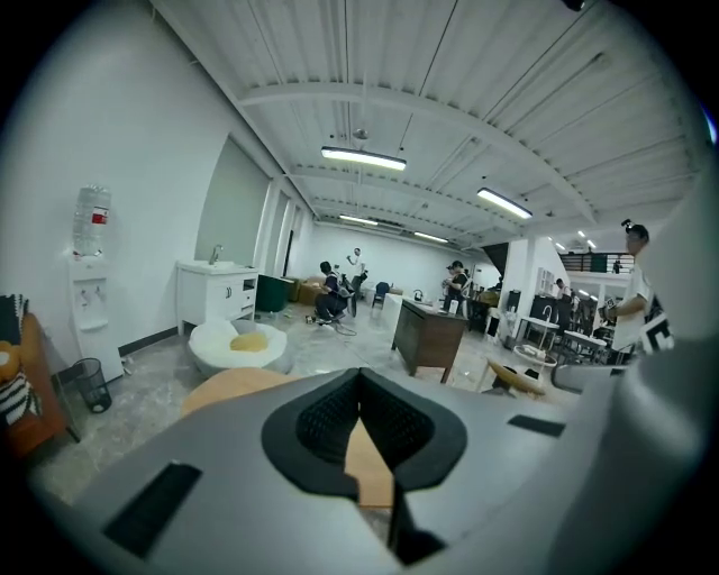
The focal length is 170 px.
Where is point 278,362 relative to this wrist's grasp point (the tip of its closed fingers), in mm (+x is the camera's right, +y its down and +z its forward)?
(-653, 541, 1082)

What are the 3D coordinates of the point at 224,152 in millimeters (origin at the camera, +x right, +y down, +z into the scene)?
(-1703, -1690, 1431)

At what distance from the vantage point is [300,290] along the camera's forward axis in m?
3.768

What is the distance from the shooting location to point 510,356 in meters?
2.526

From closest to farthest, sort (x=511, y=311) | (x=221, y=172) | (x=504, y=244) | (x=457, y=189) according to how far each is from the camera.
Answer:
1. (x=221, y=172)
2. (x=457, y=189)
3. (x=511, y=311)
4. (x=504, y=244)

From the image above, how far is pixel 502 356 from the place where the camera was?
2515 millimetres

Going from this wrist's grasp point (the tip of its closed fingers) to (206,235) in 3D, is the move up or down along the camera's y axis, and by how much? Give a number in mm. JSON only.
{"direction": "up", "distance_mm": 684}

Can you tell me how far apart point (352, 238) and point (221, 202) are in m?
3.352

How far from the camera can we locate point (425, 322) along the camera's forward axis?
1503mm

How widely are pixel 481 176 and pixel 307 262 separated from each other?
4433mm

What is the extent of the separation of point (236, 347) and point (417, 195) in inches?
143.15

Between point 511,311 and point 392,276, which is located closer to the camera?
point 511,311

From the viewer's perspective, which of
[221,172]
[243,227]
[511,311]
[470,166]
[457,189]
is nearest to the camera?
[221,172]

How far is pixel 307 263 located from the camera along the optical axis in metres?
4.670

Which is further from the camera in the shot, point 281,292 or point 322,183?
point 322,183

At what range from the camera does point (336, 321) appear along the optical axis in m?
3.076

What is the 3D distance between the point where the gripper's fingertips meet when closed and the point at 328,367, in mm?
1704

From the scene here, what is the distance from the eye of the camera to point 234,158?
1.655m

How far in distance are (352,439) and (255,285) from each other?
2289 mm

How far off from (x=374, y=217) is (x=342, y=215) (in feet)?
3.000

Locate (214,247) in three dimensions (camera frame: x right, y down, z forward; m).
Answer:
(-1.924, -0.516, 1.795)

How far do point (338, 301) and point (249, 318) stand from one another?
4.724 feet

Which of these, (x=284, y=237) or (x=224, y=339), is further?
(x=284, y=237)

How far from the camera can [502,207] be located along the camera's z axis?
2711 millimetres

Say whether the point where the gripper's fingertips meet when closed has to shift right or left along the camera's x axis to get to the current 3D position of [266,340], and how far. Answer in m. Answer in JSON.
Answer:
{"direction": "left", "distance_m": 0.857}

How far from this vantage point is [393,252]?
185.66 inches

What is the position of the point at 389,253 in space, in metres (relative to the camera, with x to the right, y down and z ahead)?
(0.824, -0.953, 4.717)
